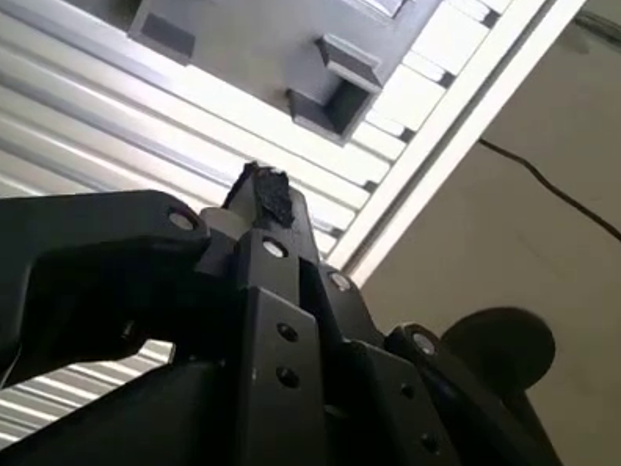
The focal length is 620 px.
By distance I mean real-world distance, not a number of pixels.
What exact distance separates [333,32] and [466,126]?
0.342ft

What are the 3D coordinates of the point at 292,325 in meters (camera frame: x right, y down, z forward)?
(-0.003, 0.014, 0.095)

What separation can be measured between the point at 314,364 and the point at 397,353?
2.9 centimetres

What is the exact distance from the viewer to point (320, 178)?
1.291 feet

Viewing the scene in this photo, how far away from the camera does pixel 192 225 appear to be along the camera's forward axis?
0.11 m

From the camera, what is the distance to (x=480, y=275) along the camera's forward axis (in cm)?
147.8

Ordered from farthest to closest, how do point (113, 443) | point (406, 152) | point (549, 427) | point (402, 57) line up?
point (549, 427), point (406, 152), point (402, 57), point (113, 443)

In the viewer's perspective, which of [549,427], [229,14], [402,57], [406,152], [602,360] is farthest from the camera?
[549,427]

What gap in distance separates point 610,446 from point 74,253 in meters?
2.13

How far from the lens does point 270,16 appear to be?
1.075ft

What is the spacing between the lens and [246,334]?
0.09 m

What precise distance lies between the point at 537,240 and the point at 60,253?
1.46 m

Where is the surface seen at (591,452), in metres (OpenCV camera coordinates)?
(0.828, 0.650, 1.914)

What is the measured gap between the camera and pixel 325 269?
0.417ft

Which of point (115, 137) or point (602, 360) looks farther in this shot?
point (602, 360)

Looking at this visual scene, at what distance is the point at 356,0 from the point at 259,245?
0.24m

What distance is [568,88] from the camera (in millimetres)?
1248

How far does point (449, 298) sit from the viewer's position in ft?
4.94

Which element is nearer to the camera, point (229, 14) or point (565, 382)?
point (229, 14)

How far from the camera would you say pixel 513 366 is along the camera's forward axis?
1616 mm

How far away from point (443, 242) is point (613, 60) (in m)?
0.48

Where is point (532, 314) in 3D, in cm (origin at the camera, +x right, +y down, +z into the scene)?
(53.6, 19.9, 156.6)

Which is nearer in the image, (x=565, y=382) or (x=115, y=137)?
(x=115, y=137)
